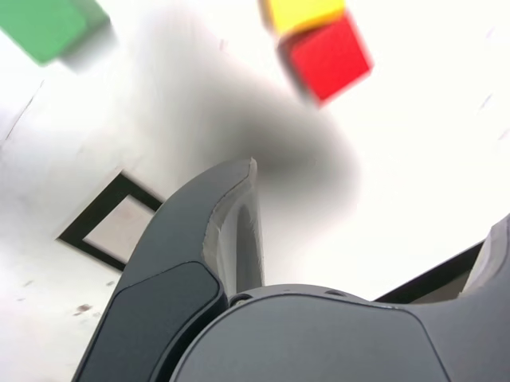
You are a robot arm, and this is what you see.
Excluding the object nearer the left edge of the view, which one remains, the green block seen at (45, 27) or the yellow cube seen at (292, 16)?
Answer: The yellow cube
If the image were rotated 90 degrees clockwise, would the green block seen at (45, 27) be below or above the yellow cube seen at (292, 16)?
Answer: Above
